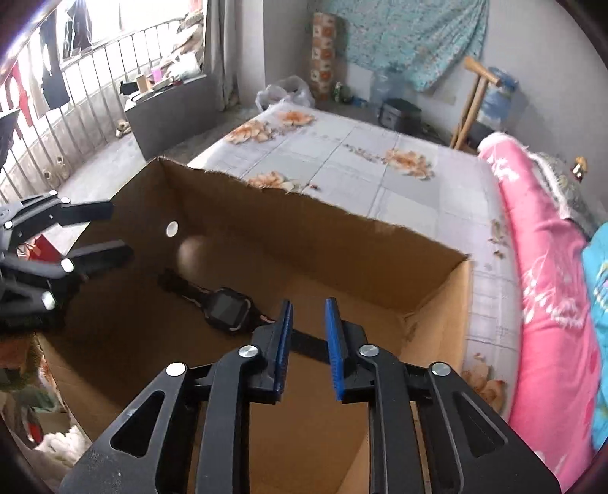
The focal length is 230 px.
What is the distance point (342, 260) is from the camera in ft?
0.703

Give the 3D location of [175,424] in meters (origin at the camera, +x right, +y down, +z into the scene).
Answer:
(-0.042, 0.054, 0.048)

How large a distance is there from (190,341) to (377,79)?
1.932 metres

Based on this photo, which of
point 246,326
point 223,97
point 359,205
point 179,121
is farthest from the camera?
point 223,97

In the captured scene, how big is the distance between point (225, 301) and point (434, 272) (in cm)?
20.3

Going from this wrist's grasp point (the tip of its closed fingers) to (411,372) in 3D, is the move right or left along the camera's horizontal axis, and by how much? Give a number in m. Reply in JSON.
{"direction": "right", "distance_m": 0.036}

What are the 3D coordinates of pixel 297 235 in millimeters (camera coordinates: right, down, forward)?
(-12, -14, 216)

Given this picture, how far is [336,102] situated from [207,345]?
1.996 meters

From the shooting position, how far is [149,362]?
191 mm

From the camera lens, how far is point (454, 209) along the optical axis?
321mm

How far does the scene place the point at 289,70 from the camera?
4.795ft

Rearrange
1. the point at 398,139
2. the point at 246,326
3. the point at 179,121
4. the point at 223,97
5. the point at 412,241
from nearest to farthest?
the point at 412,241 → the point at 246,326 → the point at 398,139 → the point at 179,121 → the point at 223,97

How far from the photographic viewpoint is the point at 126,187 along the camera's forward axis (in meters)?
0.193

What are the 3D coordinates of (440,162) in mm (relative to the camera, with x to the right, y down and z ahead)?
(273, -185, 410)

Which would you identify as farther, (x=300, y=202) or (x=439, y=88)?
(x=439, y=88)

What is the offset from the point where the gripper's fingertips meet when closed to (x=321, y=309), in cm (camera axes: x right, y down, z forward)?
(1.0, 2.4, 10.6)

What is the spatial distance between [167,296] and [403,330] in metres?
0.271

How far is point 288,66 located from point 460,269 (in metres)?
1.971

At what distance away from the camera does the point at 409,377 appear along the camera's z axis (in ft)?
0.229

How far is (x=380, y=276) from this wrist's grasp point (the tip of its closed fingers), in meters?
0.103

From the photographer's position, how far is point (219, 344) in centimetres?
21.3

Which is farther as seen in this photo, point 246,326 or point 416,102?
point 416,102

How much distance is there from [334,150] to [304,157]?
63 millimetres

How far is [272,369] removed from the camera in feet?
0.250

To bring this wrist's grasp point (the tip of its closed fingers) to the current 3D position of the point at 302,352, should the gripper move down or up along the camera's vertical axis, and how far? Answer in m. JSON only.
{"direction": "down", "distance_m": 0.061}

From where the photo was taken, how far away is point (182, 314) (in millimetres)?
228
